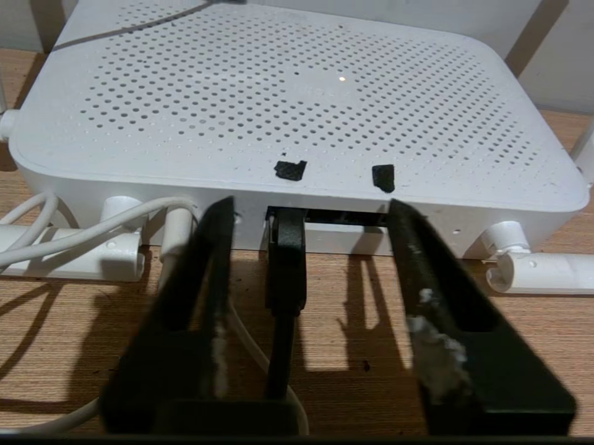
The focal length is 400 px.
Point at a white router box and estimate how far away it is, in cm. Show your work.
Position in the image: (171, 105)
Edge pixels: (27, 96), (578, 172)
Apparent size = √((578 − 27)² + (172 − 96)²) = 556 px
Actual size ≈ 20.2 cm
Distance from the camera = focal length × actual size / apparent size = 400 × 20.2 / 556 = 14.5 cm
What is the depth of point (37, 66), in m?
0.192
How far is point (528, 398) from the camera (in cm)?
6.7
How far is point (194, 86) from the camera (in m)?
0.145
